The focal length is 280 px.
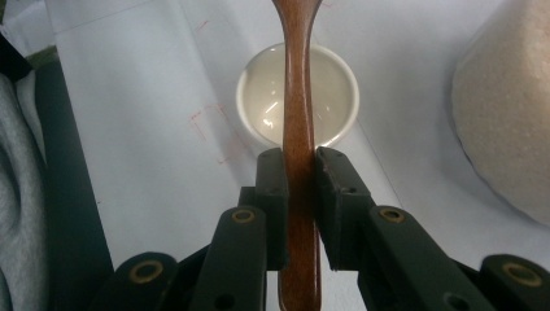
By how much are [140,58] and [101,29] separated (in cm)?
4.5

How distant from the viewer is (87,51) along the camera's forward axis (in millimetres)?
226

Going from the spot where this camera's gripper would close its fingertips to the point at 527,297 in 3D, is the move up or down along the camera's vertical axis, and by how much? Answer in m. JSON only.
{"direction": "down", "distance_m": 0.017}

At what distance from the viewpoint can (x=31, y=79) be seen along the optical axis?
326 mm

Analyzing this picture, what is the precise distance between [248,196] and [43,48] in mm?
1087

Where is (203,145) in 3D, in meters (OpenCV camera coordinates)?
(-0.053, -0.008, 0.209)

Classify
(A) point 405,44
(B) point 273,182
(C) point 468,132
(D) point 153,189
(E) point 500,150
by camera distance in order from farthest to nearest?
(A) point 405,44 > (D) point 153,189 > (C) point 468,132 > (E) point 500,150 > (B) point 273,182

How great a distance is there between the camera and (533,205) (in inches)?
6.31

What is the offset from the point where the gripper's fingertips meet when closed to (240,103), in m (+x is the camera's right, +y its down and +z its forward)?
(-0.026, -0.035, 0.031)

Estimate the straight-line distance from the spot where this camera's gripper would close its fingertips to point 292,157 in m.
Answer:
0.019

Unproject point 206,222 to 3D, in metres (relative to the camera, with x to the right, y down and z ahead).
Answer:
(-0.047, 0.046, 0.197)

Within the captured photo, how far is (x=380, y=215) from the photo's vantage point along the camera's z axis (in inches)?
2.74

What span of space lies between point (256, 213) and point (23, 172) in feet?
0.951

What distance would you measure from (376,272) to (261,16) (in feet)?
0.737

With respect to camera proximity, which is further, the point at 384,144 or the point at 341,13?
the point at 341,13

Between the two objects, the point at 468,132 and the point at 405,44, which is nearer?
the point at 468,132

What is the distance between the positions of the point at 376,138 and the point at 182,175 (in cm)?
14.6

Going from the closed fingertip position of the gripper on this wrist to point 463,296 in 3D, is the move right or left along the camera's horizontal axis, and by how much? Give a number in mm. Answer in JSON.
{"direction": "right", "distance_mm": 23}

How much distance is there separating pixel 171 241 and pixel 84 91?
137 millimetres

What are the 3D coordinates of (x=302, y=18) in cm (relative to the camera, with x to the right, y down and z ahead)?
(1.0, -4.6, 9.4)

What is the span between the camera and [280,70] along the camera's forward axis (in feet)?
0.520

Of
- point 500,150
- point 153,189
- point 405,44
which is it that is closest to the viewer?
point 500,150

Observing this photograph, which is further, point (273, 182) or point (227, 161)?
point (227, 161)

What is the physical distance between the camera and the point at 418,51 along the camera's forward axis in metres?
0.226

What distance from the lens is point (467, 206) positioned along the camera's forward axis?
197 millimetres

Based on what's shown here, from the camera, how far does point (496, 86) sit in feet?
0.494

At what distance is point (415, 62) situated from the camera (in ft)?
0.732
